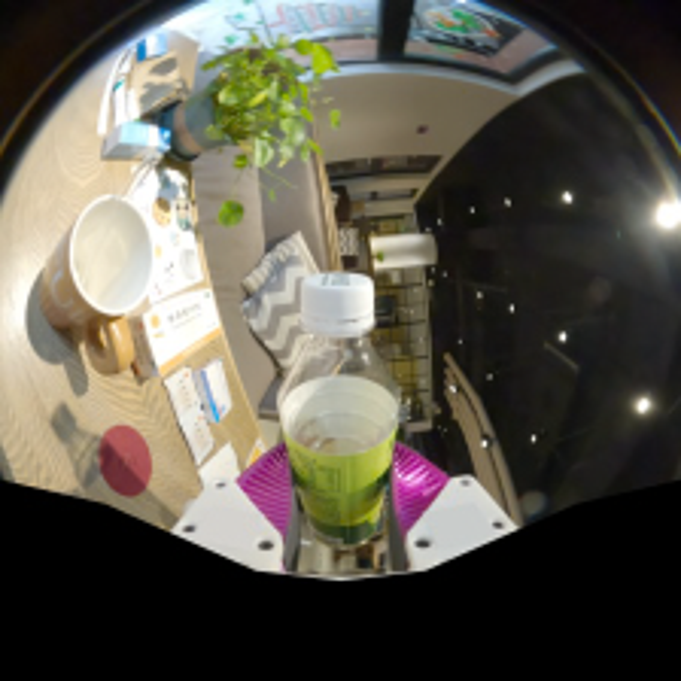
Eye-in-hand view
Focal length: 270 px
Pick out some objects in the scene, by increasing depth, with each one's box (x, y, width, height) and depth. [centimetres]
1. white paper card: [164, 368, 37, 52]; 33.8 cm
2. white paper card: [179, 407, 34, 58]; 35.1 cm
3. blue and white box: [195, 359, 36, 64]; 39.1 cm
4. chevron pillow: [243, 252, 67, 119]; 108.9 cm
5. gray sofa: [192, 146, 142, 274]; 121.7 cm
6. white cylindrical lamp: [368, 234, 70, 37]; 492.5 cm

